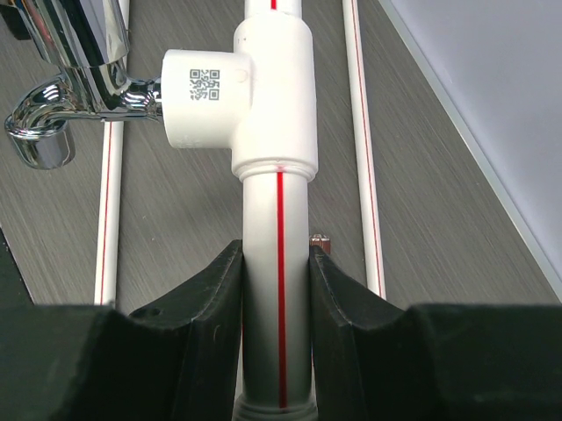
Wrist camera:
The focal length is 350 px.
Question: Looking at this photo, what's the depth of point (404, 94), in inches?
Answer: 23.3

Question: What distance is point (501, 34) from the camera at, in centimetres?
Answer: 48.9

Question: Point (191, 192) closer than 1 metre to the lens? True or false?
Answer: True.

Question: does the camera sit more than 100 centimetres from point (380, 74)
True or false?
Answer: False.

